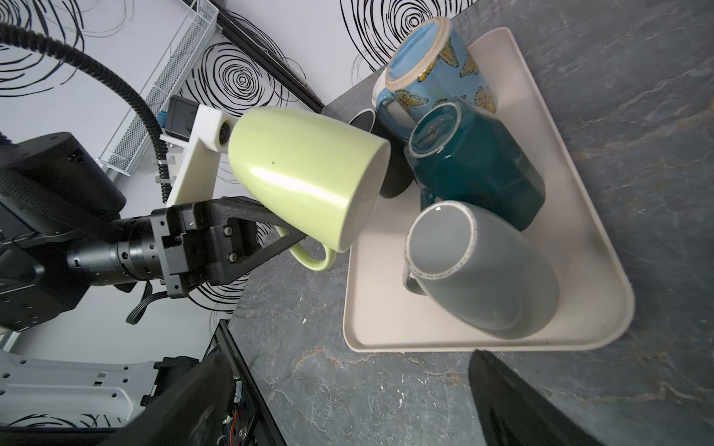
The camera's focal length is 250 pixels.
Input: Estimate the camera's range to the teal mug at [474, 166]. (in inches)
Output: Approx. 7.1 in.
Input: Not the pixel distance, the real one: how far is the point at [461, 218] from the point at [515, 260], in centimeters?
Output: Approx. 4.3 cm.
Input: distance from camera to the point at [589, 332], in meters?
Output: Approx. 0.166 m.
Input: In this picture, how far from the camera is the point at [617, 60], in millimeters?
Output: Approx. 222 mm.
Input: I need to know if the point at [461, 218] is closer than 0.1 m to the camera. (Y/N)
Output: N.
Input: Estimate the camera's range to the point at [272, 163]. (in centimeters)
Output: Approx. 16.0 cm.
